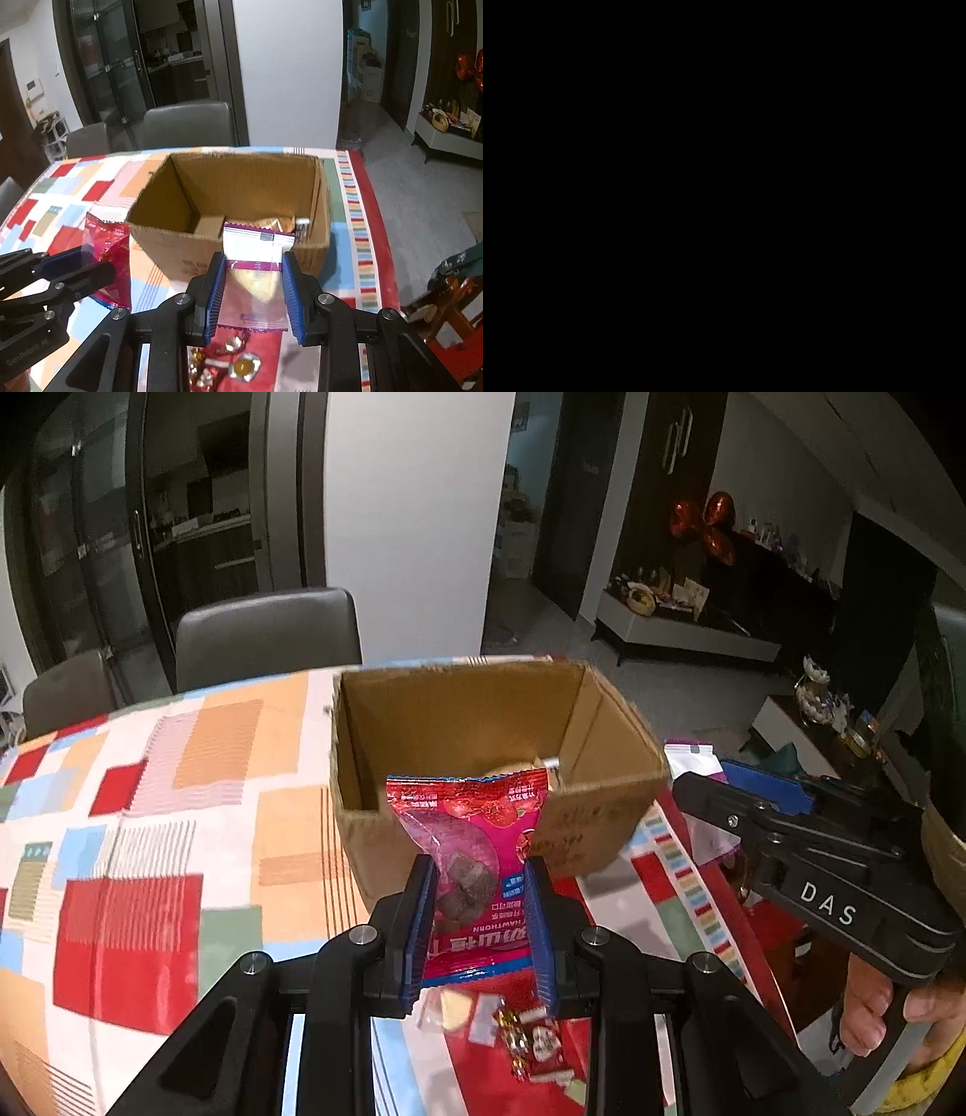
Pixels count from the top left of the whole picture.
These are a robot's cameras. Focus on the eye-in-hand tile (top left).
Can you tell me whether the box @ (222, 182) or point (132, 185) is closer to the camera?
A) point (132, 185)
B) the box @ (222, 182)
B
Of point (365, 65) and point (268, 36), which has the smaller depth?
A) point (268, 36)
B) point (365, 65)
A
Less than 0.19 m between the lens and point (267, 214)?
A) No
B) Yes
A
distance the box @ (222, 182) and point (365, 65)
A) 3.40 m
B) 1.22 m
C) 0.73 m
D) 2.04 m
A
